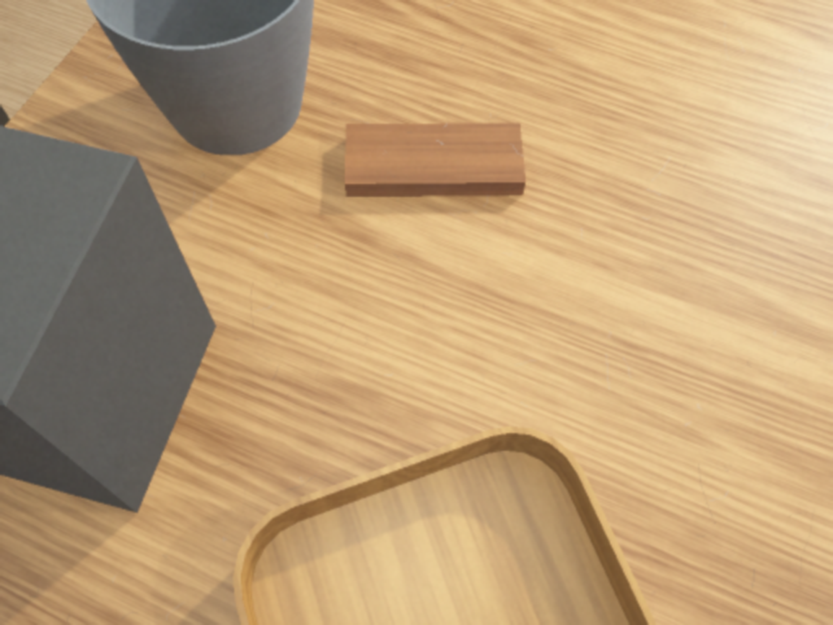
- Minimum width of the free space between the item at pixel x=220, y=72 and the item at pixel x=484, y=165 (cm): 2cm
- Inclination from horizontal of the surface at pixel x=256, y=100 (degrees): 79°
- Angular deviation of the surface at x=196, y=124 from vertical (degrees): 12°
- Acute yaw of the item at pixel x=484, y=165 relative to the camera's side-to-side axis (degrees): 1°
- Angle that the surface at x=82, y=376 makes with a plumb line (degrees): 0°
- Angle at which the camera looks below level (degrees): 63°
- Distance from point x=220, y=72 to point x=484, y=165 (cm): 9cm
